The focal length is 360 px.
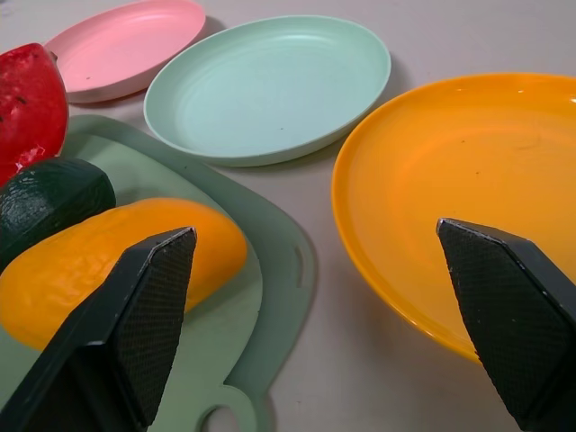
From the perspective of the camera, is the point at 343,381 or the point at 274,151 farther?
the point at 274,151

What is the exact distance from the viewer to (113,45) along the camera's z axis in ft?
1.339

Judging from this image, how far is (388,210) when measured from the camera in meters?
0.192

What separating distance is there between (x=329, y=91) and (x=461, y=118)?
96 mm

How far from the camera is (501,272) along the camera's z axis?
73 millimetres

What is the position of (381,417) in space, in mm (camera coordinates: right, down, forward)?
(38, 79, 138)

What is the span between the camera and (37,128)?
0.251 meters

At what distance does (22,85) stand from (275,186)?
0.192m

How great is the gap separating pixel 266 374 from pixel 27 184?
6.29 inches

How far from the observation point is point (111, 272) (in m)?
0.070

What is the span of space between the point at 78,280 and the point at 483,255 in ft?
0.467

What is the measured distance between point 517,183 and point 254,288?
153 mm

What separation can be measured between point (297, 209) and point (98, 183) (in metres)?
0.114

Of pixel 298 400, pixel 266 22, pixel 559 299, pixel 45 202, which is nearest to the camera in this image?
pixel 559 299

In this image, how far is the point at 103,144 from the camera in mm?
282

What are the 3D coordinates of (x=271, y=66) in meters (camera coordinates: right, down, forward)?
(-0.010, -0.131, 0.311)

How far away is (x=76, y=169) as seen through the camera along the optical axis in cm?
19.9

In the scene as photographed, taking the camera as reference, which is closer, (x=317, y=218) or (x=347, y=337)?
(x=347, y=337)

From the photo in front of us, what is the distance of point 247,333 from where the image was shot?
16.7 centimetres

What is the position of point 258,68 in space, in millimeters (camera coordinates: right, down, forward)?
(-21, -130, 313)

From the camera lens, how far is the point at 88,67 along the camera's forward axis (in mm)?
385

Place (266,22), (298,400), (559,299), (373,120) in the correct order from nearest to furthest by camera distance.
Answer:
(559,299) < (298,400) < (373,120) < (266,22)

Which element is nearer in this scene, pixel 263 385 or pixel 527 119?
pixel 263 385
